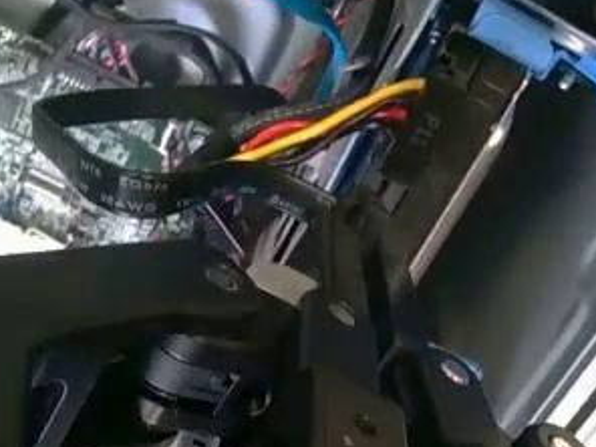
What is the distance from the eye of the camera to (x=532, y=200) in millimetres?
254

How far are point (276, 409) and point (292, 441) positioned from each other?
0.010 metres

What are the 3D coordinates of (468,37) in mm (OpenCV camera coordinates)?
(35, -37, 164)

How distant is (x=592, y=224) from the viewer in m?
0.211

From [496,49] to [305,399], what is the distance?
9.9cm

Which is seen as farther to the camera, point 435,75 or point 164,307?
point 435,75

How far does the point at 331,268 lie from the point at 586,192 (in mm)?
121

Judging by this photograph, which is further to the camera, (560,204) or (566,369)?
(560,204)

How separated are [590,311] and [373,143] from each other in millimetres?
67

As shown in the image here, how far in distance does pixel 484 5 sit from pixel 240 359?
0.090 m

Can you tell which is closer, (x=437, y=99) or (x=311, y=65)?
(x=437, y=99)

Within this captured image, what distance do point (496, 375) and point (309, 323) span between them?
0.124m

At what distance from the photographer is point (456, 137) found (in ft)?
0.562

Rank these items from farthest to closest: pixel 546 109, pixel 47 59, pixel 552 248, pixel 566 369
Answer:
pixel 47 59
pixel 546 109
pixel 552 248
pixel 566 369

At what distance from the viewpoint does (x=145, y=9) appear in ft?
0.988

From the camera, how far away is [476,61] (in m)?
0.165

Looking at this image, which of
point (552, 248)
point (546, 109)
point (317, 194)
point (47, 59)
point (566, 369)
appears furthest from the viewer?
point (47, 59)

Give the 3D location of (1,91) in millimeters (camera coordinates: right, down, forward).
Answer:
(-112, -49, 308)

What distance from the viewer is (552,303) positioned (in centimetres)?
20.9

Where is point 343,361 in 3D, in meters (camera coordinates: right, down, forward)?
(0.006, 0.018, 0.103)

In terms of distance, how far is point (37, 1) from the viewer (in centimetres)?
30.6

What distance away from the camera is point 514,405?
19.8 centimetres

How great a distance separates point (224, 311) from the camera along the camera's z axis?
10.4cm
